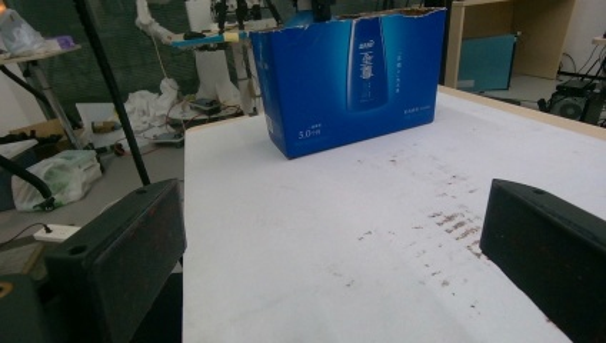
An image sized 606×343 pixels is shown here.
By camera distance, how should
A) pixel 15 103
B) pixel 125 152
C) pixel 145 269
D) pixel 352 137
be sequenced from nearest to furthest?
pixel 145 269 < pixel 352 137 < pixel 125 152 < pixel 15 103

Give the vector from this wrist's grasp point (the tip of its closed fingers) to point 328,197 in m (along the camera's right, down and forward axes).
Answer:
(0.019, 0.023, 0.228)

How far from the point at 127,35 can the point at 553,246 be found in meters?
3.547

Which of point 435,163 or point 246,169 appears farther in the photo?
point 246,169

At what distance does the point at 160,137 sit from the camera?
2.584m

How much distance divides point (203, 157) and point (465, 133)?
388 millimetres

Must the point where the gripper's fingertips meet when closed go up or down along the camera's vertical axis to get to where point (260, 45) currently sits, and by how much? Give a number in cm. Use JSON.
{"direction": "up", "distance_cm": 16.4}

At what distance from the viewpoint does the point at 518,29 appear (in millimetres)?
2733

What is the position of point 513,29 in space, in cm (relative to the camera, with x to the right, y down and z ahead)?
(189.5, -127.1, 276.3)

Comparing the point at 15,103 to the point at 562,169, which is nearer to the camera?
the point at 562,169

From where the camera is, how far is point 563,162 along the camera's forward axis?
349 millimetres

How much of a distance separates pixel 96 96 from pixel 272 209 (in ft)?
11.234

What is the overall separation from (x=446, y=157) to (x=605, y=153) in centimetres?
16.9

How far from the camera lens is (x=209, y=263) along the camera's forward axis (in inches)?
10.66

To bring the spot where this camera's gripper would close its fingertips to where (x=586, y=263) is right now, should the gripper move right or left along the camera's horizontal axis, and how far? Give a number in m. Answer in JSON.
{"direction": "right", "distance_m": 0.044}

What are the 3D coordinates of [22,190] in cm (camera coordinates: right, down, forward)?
(-161.0, 11.4, 177.1)

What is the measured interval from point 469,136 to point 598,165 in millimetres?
138

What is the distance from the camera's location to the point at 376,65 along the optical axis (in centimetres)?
41.3

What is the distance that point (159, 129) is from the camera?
2742 mm

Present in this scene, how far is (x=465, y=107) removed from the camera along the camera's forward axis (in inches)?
21.25

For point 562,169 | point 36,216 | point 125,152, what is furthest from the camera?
point 125,152

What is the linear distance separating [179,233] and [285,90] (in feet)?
1.058

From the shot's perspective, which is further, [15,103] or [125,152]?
[15,103]

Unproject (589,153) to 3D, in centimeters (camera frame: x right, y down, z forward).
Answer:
(33.2, -2.0, 35.7)

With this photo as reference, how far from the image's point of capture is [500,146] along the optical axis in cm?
39.8

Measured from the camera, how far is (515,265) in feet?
0.248

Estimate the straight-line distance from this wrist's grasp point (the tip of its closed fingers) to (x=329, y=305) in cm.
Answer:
14.0
